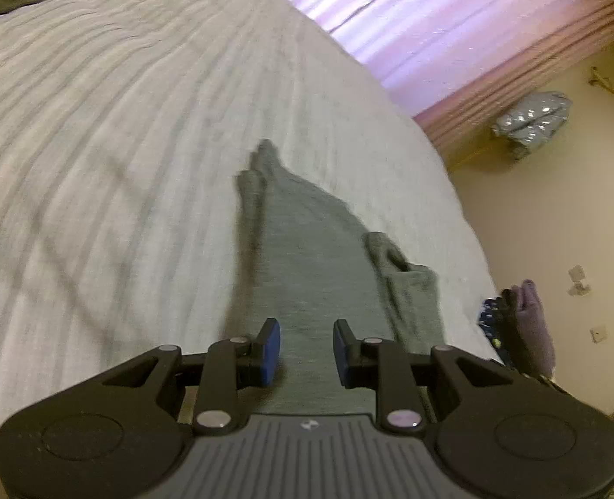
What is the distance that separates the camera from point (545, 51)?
1.383 meters

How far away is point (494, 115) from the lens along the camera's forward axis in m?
1.796

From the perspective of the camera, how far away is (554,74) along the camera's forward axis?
151.3 centimetres

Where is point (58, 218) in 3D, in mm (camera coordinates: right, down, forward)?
(-123, -15, 127)

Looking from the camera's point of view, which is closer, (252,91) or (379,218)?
(252,91)

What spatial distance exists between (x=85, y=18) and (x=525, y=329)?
1055 millimetres

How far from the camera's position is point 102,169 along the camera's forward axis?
0.523 feet

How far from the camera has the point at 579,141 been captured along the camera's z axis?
1.570m

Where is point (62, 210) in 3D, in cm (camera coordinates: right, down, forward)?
(-12.3, -2.0, 13.0)

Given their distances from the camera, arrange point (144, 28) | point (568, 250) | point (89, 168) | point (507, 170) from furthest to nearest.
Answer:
point (507, 170) → point (568, 250) → point (144, 28) → point (89, 168)

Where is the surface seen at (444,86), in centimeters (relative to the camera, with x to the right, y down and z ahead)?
(84.0, -99.5, 169.2)

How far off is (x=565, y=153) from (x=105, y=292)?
2492 millimetres

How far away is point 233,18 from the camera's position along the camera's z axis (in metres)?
0.457

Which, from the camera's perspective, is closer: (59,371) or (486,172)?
(59,371)

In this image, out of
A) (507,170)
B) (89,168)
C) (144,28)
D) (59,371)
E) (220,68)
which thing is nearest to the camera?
(59,371)

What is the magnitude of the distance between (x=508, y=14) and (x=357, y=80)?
1.353 meters

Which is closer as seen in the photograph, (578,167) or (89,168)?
(89,168)

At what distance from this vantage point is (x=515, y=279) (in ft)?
5.740

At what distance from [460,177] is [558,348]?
1.384 metres

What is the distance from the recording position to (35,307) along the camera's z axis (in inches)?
4.09

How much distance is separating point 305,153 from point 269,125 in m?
0.064

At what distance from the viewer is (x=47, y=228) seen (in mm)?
121

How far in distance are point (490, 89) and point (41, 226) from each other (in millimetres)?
2239
